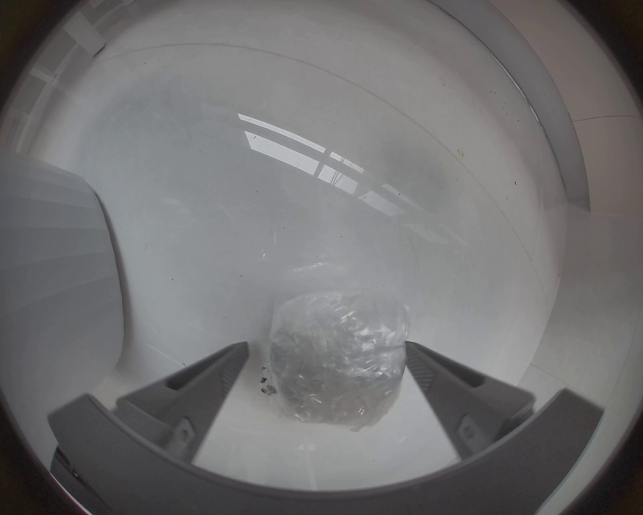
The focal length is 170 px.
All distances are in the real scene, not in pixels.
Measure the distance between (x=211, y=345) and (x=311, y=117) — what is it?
17.1 centimetres

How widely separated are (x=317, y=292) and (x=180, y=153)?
0.437 ft

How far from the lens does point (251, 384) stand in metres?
0.10

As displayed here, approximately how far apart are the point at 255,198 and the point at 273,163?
0.03 metres

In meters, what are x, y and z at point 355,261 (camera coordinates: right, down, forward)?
(0.023, 0.003, 0.115)

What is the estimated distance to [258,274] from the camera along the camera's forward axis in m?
0.10

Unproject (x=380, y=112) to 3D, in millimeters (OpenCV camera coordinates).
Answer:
(48, -117, 111)

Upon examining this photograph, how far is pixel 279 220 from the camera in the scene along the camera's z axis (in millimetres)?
103

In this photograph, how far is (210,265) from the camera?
0.10 metres

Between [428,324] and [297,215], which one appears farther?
[428,324]

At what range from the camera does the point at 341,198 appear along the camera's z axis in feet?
0.36

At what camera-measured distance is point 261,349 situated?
4.14 inches

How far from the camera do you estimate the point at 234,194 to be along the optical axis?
9.6 centimetres

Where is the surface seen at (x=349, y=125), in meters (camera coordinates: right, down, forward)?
(0.020, -0.095, 0.107)

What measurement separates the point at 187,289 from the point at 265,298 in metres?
0.05

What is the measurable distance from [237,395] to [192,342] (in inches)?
2.12

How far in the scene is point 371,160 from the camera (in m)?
0.11

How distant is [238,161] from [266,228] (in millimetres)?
48

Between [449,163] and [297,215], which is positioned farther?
[449,163]

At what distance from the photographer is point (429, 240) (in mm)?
127
